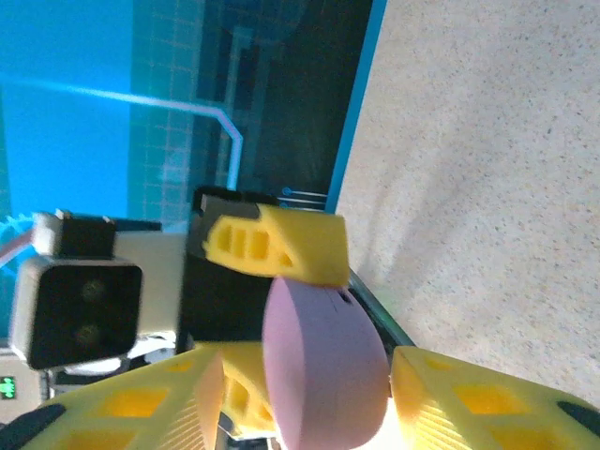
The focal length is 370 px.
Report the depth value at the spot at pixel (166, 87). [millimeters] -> ~651 mm
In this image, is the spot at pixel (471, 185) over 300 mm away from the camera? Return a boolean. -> true
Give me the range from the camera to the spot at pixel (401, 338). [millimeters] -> ~520 mm
